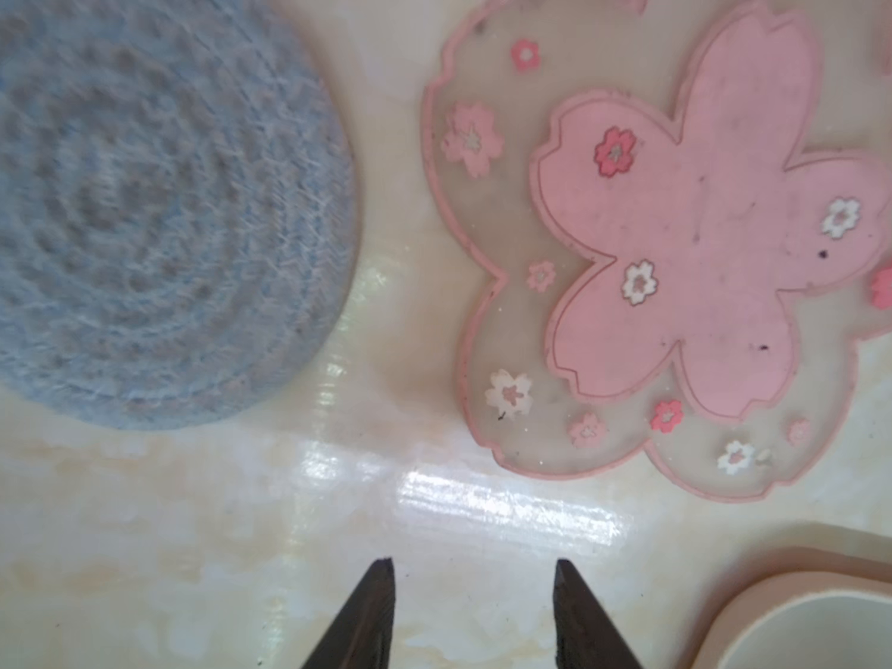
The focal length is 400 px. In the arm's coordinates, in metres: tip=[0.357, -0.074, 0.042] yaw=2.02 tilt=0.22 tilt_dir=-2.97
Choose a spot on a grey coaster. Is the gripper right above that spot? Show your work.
Grey coaster: at (133, 207)
Going straight down, the gripper lands at: (464, 499)
Offset right in the image ≈ -0.077 m
Offset up in the image ≈ 0.079 m
Image right, in the arm's axes = (cos(yaw), sin(yaw)) = (cos(2.02), sin(2.02)) = (-0.434, 0.901)
Image up, in the arm's axes = (-sin(yaw), cos(yaw)) = (-0.901, -0.434)
Move = offset right · image right + offset up · image up = -0.077 · (-0.434, 0.901) + 0.079 · (-0.901, -0.434) = (-0.038, -0.104) m
New position = tip + move = (0.357, -0.074) + (-0.038, -0.104) = (0.319, -0.178) m
Distance to move = √((-0.038)² + (-0.104)²) = 0.111 m
Lined up (within 0.02 m)? 0.111 ≥ 0.02, so no
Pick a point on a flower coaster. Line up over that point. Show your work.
Flower coaster: at (709, 184)
Going straight down, the gripper lands at: (464, 499)
Offset right in the image ≈ 0.065 m
Offset up in the image ≈ 0.086 m
Image right, in the arm's axes = (cos(yaw), sin(yaw)) = (cos(2.02), sin(2.02)) = (-0.434, 0.901)
Image up, in the arm's axes = (-sin(yaw), cos(yaw)) = (-0.901, -0.434)
Move = offset right · image right + offset up · image up = 0.065 · (-0.434, 0.901) + 0.086 · (-0.901, -0.434) = (-0.106, 0.021) m
New position = tip + move = (0.357, -0.074) + (-0.106, 0.021) = (0.251, -0.053) m
Distance to move = √((-0.106)² + 0.021²) = 0.108 m
Lined up before the move (within 0.02 m)? 0.108 ≥ 0.02, so no
